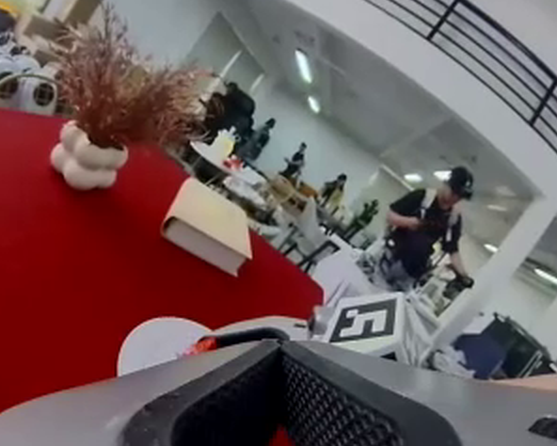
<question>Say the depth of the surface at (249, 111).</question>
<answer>2.54 m</answer>
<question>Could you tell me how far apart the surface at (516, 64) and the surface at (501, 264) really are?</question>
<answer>2.30 m</answer>
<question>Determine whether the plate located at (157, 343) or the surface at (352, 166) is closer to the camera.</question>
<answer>the plate located at (157, 343)</answer>
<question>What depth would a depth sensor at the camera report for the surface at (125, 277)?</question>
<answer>0.32 m</answer>
